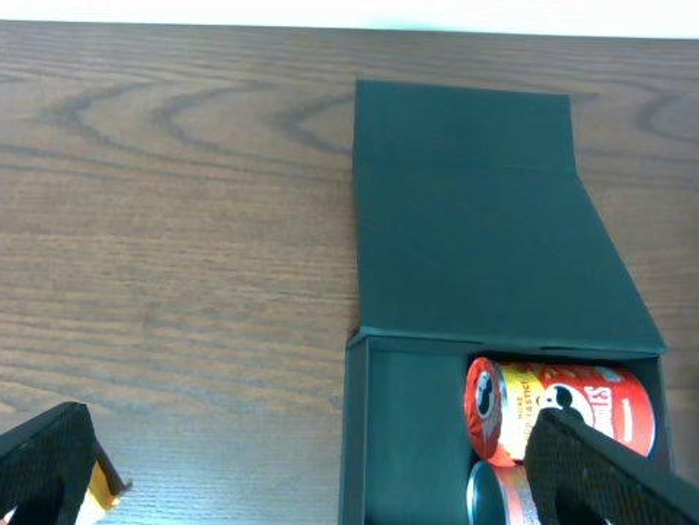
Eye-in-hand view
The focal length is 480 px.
Q1. Pushing the lid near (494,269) leftward: does that bring it nearer the image centre?
A) yes B) no
A1. A) yes

Q2. If the lid were moved farther out on its current side of the gripper, which way would it go in the image, left or right?
A) left B) right
A2. B) right

